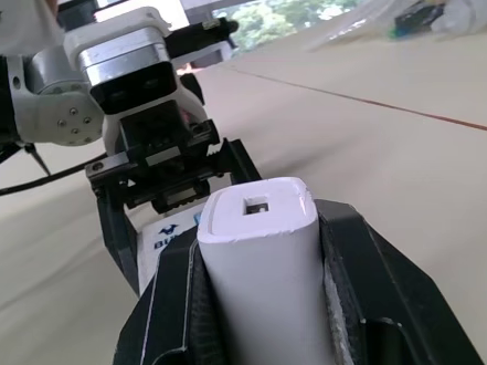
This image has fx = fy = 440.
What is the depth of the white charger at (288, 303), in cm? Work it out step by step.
Actual size ~ 1.8 cm
Opposite edges: (225, 316), (324, 296)
Size in the image = sqrt((324 - 225)**2 + (316 - 296)**2) = 101 px
Distance from the camera = focal length * actual size / size in the image = 440 * 1.8 / 101 = 7.8 cm
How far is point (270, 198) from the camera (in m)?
0.09
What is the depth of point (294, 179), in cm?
9.2
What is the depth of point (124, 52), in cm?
19.1
